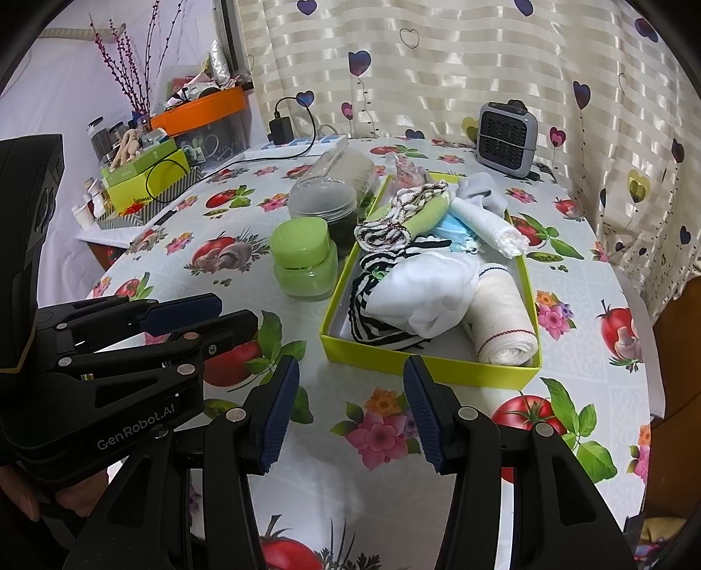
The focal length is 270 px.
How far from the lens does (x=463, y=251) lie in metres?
0.237

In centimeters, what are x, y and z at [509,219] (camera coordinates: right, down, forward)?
(17.4, -8.2, 24.8)

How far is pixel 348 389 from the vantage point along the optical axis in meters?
0.183

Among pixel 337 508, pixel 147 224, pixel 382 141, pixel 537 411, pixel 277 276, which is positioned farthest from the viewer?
pixel 382 141

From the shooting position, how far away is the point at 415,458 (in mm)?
143

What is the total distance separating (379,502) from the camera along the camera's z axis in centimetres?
12.6

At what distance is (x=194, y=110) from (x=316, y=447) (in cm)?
75.0

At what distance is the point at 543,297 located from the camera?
8.39 inches

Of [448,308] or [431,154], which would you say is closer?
[448,308]

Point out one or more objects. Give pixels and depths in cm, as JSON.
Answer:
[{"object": "rolled cream towel", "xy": [504, 320], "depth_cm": 14.8}, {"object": "black-and-white striped cloth", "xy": [373, 325], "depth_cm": 19.2}, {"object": "orange bin", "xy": [200, 110], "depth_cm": 48.6}, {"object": "white cloth", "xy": [430, 290], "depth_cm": 15.4}, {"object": "lime-yellow box", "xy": [380, 359], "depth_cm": 17.6}, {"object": "white roll", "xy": [486, 224], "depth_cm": 20.6}]

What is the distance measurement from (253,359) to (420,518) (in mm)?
172

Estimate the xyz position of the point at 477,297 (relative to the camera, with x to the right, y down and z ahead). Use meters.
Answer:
(0.088, 0.003, 0.169)

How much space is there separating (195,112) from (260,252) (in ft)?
1.740

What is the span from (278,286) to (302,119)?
57.2 centimetres

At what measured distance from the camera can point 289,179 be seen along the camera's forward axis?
1.492 feet

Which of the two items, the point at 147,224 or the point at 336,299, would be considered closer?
the point at 336,299

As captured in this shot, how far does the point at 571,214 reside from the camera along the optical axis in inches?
12.11

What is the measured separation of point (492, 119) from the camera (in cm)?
36.5
